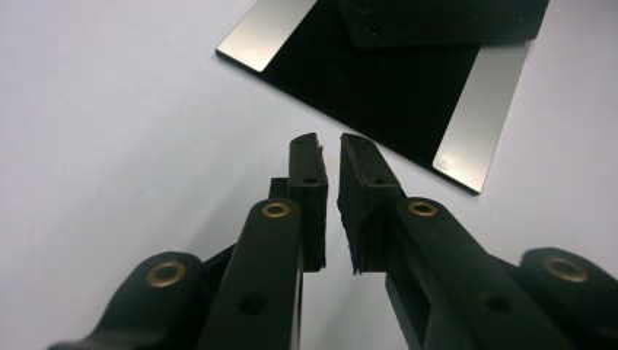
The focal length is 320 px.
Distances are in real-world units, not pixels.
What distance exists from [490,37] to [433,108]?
0.069 m

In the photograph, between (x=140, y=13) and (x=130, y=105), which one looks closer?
(x=130, y=105)

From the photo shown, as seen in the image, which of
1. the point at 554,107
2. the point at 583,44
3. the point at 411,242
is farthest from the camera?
the point at 583,44

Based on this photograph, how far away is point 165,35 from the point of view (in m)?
0.177

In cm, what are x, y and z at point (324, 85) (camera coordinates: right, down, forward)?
(0.8, -5.1, 17.8)

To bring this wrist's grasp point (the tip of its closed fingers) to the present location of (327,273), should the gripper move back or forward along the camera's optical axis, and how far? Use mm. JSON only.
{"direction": "forward", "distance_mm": 33}

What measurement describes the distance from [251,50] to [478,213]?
0.152 meters

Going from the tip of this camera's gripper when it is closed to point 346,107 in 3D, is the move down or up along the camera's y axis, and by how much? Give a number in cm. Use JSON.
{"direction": "up", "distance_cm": 3.3}

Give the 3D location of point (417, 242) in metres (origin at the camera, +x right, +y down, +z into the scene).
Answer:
(0.022, 0.014, 0.064)

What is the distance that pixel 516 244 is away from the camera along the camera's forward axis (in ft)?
0.520

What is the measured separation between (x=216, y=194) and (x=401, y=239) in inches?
3.95

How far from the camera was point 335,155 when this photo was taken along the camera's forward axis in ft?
0.538

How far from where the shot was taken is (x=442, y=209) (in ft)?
0.247

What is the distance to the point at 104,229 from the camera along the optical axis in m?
0.136

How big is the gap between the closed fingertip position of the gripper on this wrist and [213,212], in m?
0.065

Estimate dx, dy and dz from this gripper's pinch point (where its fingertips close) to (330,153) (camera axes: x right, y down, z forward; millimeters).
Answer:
(6, -6, 56)

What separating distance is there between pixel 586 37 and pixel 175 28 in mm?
280

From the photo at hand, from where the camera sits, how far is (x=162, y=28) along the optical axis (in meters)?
0.179

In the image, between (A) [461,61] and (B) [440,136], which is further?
(A) [461,61]

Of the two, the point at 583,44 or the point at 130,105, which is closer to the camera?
the point at 130,105

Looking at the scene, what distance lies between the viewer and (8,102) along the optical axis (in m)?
0.151

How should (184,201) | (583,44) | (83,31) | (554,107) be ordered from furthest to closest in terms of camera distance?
1. (583,44)
2. (554,107)
3. (83,31)
4. (184,201)

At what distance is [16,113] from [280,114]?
0.125 metres

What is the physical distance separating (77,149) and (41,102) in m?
0.033

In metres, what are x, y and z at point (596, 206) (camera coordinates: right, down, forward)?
(0.159, 0.017, 0.173)

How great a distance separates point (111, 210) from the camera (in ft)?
0.455

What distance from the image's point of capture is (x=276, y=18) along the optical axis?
0.193m
